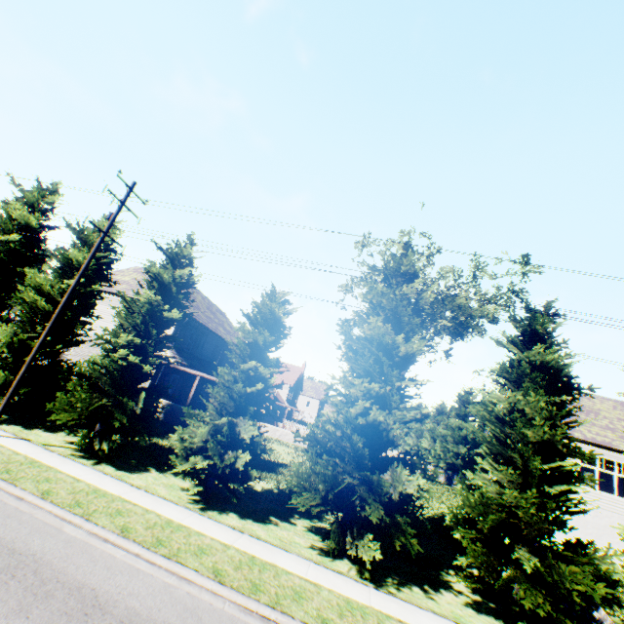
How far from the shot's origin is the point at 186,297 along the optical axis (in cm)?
1644

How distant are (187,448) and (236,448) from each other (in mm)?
1833

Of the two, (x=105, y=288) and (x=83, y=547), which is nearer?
(x=83, y=547)

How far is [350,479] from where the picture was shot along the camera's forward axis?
10.4 meters

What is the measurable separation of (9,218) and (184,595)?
21866 mm

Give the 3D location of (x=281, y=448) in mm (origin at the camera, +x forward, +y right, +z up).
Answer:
(23250, -2289, -10208)

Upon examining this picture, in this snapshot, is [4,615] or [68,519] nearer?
[4,615]

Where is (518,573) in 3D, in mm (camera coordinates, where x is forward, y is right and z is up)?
(9211, 6088, -7729)

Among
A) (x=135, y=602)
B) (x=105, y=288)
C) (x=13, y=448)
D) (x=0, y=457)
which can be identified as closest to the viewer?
(x=135, y=602)

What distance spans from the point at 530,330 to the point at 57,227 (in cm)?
2656

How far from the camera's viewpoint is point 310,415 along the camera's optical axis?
73188 millimetres

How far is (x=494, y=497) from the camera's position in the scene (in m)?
10.2

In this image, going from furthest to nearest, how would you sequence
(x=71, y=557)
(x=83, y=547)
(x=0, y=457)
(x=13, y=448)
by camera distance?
(x=13, y=448)
(x=0, y=457)
(x=83, y=547)
(x=71, y=557)

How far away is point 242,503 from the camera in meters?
12.9

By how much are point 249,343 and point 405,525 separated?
8.50 metres

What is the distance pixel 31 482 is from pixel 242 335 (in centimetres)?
790

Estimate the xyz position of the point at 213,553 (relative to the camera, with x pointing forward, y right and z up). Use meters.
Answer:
(8.14, -2.58, -6.30)

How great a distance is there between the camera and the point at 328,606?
24.1ft

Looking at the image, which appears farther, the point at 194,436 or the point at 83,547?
the point at 194,436

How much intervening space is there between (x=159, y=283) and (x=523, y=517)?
16787 millimetres

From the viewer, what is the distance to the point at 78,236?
16.6 meters

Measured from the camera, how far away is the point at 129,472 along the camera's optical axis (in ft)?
40.6

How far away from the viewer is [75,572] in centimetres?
609
